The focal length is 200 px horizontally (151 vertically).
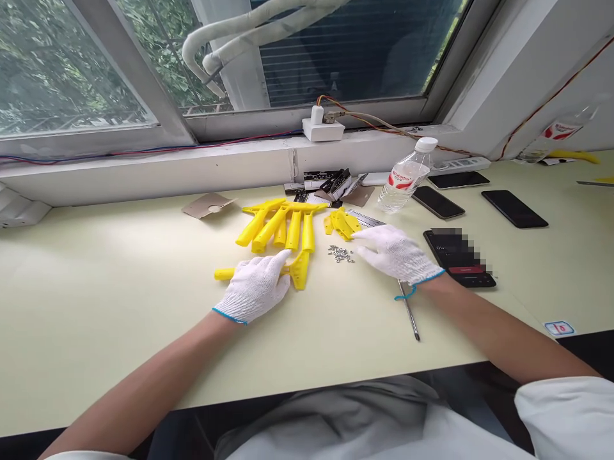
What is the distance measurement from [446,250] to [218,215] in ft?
1.826

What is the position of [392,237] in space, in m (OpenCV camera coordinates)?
(0.147, 0.017, 0.355)

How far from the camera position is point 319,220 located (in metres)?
0.512

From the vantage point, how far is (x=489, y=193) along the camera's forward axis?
568mm

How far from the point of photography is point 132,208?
0.568m

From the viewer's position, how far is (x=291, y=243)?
1.427 ft

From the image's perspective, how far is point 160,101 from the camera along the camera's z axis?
0.441 metres

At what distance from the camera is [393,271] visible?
347 millimetres

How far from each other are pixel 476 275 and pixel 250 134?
2.289 ft

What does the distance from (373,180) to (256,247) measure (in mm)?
413

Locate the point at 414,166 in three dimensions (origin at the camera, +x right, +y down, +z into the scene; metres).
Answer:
(0.216, -0.170, 0.414)

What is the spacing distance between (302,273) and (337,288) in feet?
0.254

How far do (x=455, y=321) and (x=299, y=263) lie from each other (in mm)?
284

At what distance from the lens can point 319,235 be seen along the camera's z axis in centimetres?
48.2

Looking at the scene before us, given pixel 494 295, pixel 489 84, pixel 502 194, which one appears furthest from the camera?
pixel 502 194

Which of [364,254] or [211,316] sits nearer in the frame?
[211,316]

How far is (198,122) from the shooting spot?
52.1 centimetres

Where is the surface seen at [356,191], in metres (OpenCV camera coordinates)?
(0.139, -0.144, 0.582)

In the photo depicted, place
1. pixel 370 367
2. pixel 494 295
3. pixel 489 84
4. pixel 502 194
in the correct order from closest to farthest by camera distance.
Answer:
pixel 370 367, pixel 494 295, pixel 489 84, pixel 502 194

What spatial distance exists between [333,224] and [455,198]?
1.174 feet

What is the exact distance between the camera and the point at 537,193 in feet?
1.848

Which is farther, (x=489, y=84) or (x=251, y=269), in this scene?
(x=489, y=84)

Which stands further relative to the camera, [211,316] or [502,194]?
[502,194]
